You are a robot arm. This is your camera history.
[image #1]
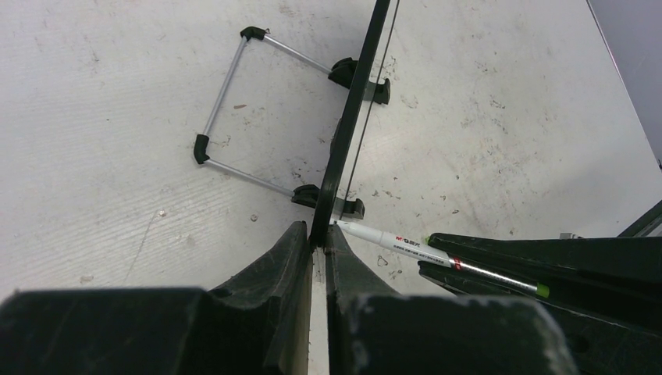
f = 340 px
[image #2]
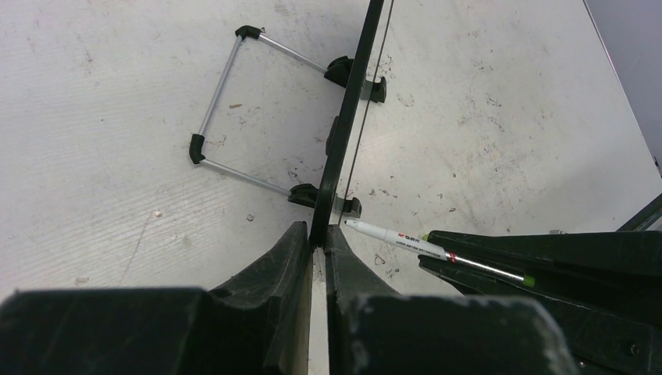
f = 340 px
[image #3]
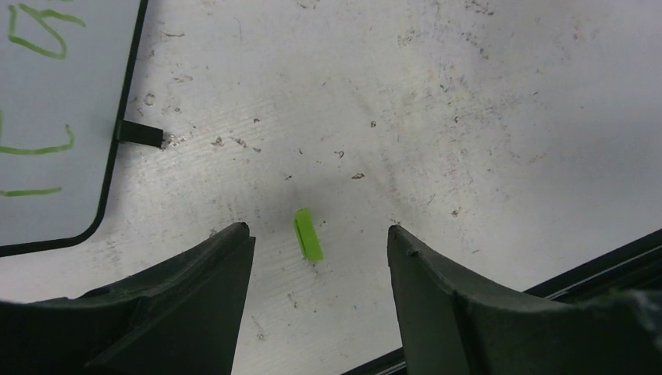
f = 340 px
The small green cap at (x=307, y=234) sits twenty-six centimetres from the camera.
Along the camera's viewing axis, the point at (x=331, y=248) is twenty-eight centimetres out.
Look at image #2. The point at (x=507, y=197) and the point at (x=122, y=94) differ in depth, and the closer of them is the point at (x=122, y=94).
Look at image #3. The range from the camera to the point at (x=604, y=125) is thirty-three centimetres.
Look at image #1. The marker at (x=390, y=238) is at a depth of twenty centimetres.
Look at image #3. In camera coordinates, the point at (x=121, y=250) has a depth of twenty-four centimetres.
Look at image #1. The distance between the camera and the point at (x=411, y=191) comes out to thirty-nine centimetres.
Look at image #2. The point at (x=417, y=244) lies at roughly twenty-three centimetres from the camera.
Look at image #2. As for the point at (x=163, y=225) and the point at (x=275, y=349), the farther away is the point at (x=163, y=225).
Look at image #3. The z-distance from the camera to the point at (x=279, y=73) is twenty-six centimetres.
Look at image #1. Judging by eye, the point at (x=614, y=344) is fourteen centimetres from the camera.
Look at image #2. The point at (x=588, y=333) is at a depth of sixteen centimetres.
